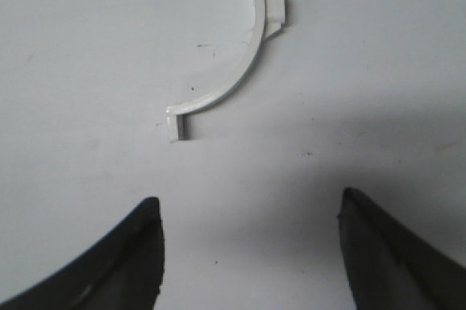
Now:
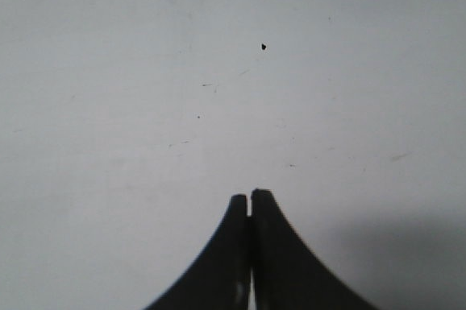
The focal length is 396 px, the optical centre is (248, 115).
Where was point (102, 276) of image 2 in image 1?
hidden
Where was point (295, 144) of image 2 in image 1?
[315, 126]
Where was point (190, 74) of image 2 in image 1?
[181, 30]
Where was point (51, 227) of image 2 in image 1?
[15, 221]
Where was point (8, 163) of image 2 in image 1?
out of view
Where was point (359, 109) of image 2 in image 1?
[401, 82]
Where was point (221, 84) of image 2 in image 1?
[221, 44]
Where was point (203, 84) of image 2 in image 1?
[198, 45]
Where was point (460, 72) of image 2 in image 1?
out of view
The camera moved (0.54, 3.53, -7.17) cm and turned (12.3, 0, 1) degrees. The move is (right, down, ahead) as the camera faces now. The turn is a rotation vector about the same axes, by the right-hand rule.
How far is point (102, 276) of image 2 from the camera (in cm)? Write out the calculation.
In image 1: hidden, so can't triangulate
Estimated depth ≈ 28.9 cm
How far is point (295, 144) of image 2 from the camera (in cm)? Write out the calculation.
In image 1: (315, 126)
Lens distortion: small
Corrected for the turn = (315, 126) rotated by (-12.3, 0, -1) degrees = (318, 212)
Parallax in y = 212 - 144 = 68 px
Pixels from centre = 212 - 115 = 97 px
Depth = (focal length * move down - pixels from centre * move ahead) / parallax = (396 * 3.53 - 97 * (-7.17)) / 68 = (1397.88 - (-695.49)) / 68 = 2093.37 / 68 = 30.8 cm
